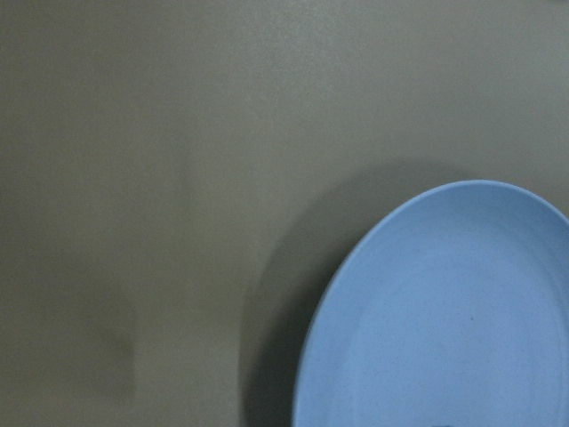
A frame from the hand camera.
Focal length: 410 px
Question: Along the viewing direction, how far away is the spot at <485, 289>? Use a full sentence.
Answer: The spot at <485, 289> appears at a camera distance of 0.24 meters.

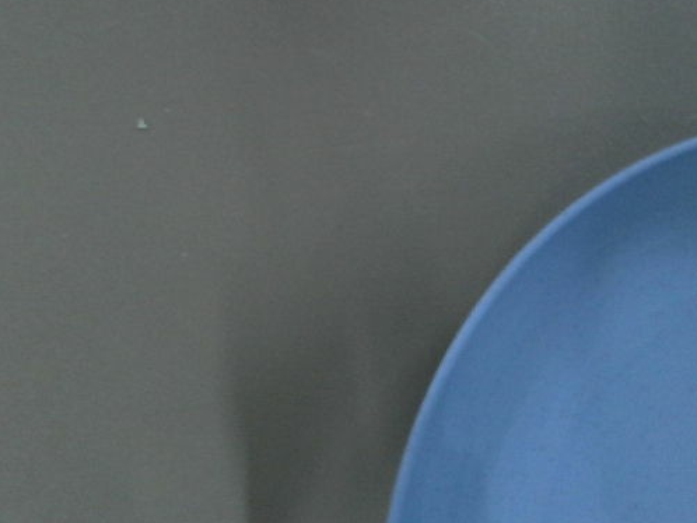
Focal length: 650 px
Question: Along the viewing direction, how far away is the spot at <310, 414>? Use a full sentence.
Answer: The spot at <310, 414> appears at a camera distance of 0.17 meters.

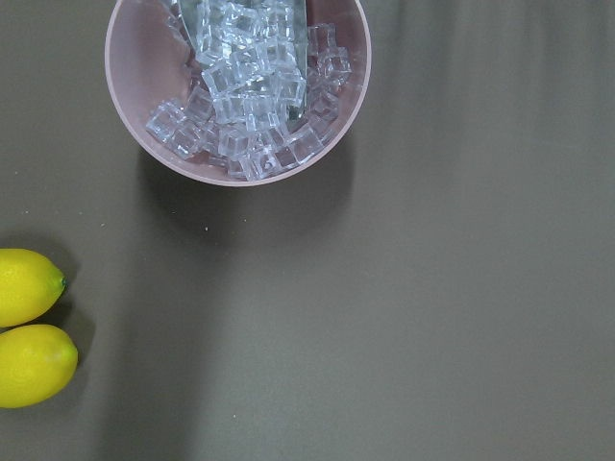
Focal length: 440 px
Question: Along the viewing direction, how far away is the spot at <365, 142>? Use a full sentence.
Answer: The spot at <365, 142> appears at a camera distance of 0.42 meters.

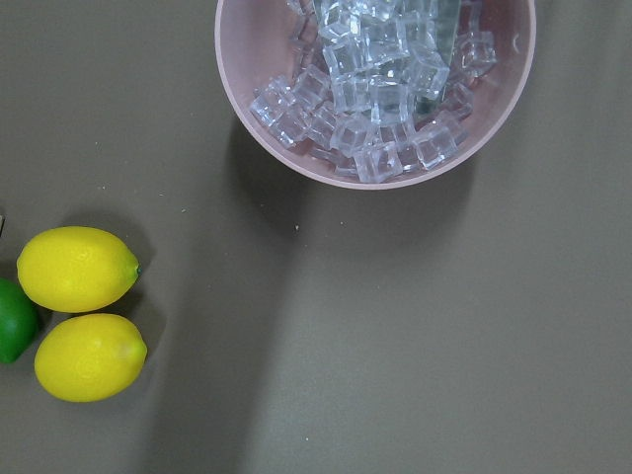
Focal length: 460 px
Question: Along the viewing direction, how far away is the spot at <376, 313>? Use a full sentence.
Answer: The spot at <376, 313> appears at a camera distance of 0.37 meters.

